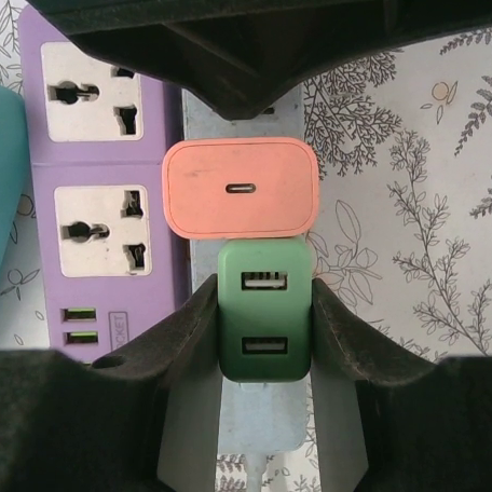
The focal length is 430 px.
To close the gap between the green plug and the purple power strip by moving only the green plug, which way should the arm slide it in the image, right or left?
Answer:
left
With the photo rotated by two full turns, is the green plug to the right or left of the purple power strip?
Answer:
right
